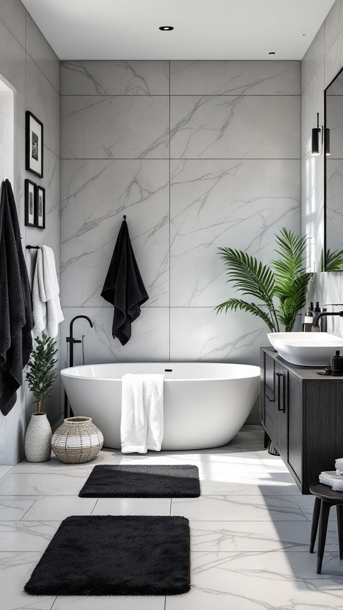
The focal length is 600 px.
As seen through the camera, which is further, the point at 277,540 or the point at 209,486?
the point at 209,486

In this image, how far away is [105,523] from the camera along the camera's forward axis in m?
2.95

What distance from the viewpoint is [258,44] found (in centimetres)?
459

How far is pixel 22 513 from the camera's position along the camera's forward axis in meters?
3.09

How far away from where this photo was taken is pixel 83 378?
414cm

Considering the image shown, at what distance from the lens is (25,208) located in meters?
4.01

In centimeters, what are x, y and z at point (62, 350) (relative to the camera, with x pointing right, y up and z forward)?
(-92, -38, 504)

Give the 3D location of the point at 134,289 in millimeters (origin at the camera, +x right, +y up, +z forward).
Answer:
(-301, 123, 4836)

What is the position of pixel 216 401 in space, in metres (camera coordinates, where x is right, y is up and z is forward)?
(0.31, -0.66, 4.10)

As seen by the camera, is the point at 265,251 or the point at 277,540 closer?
the point at 277,540

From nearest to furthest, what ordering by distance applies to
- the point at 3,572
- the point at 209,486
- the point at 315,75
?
the point at 3,572 → the point at 209,486 → the point at 315,75

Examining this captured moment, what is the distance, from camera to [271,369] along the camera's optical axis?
3.46m

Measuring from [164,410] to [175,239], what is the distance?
1.55 metres

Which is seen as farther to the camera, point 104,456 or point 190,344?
point 190,344

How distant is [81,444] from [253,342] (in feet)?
5.90

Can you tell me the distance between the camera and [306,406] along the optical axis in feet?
8.32

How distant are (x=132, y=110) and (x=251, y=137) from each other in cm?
101

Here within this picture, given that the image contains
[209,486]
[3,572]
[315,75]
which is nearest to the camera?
[3,572]

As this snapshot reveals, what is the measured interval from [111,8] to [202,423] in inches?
113

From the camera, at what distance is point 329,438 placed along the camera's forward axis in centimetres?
254

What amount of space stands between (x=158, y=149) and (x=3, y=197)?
1.80 meters

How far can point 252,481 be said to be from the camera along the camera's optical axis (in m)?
3.62

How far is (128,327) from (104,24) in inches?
89.9
